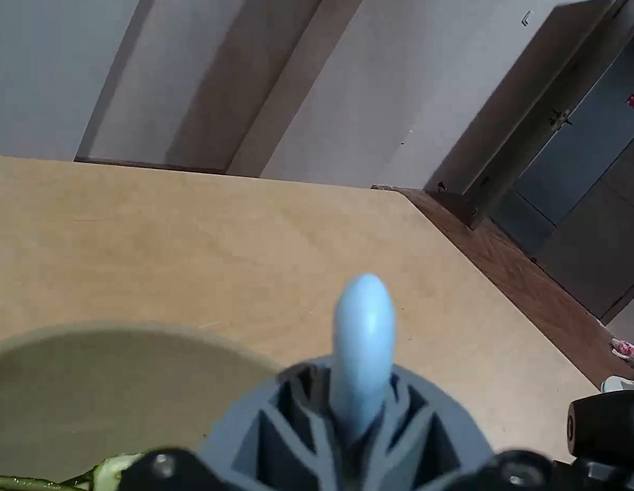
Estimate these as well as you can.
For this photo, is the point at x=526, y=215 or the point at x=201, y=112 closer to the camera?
point at x=201, y=112

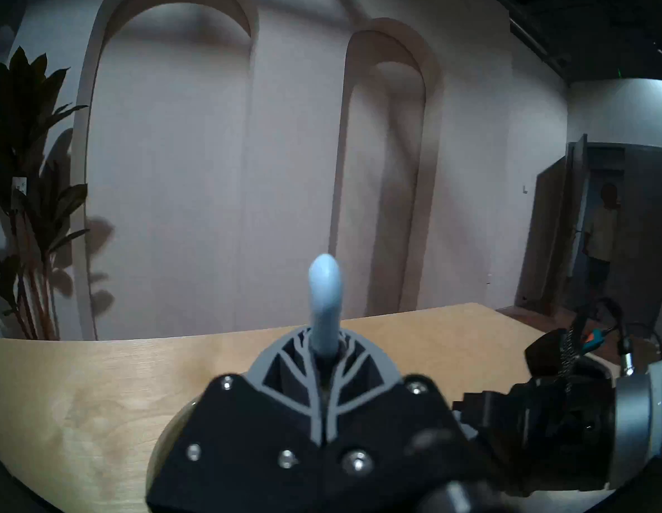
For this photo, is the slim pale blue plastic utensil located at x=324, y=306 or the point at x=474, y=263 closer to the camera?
slim pale blue plastic utensil located at x=324, y=306

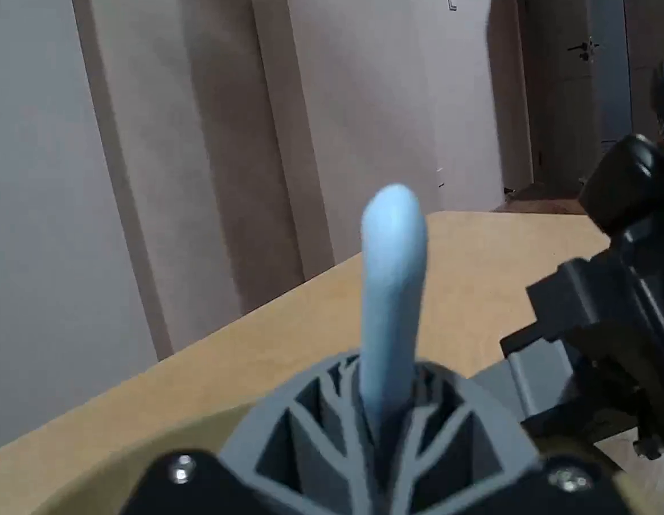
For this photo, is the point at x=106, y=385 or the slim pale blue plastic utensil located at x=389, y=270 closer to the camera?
slim pale blue plastic utensil located at x=389, y=270

